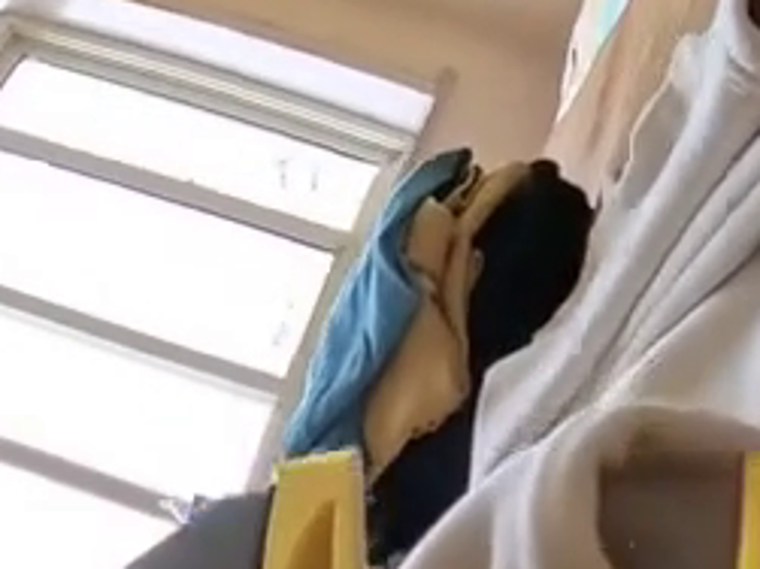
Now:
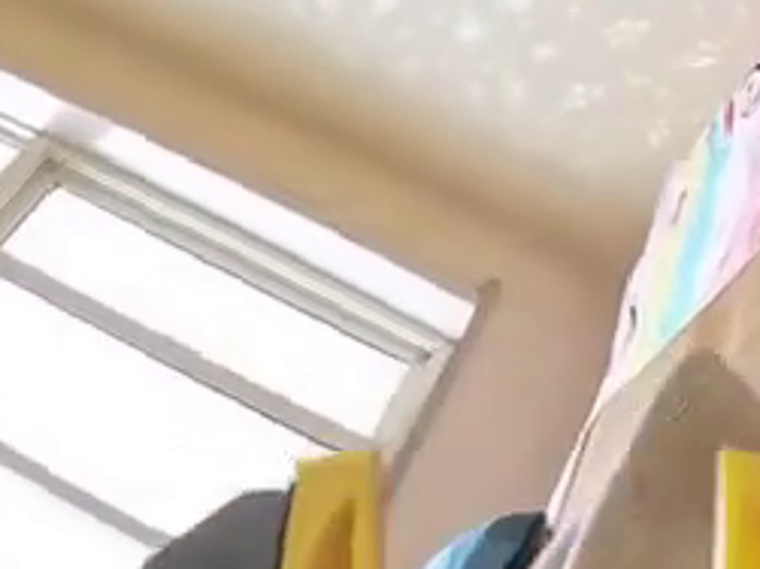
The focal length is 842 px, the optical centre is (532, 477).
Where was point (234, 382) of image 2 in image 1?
[216, 200]
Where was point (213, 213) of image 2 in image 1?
[175, 53]
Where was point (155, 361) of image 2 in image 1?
[139, 194]
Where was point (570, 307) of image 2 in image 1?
[524, 84]
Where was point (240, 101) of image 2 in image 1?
out of view
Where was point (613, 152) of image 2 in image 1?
out of view
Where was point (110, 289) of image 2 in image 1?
[88, 138]
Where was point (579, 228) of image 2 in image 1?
[524, 8]
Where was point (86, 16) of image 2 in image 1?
out of view
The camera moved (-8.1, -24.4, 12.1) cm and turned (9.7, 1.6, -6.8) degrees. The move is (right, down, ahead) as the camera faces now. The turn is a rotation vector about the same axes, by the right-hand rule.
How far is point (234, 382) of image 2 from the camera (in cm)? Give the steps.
Same point in image 1: (216, 200)
Lens distortion: too large to triangulate
Estimated depth ≈ 216.3 cm
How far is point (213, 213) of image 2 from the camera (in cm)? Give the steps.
Same point in image 1: (175, 53)
Lens distortion: too large to triangulate
Estimated depth ≈ 228.5 cm
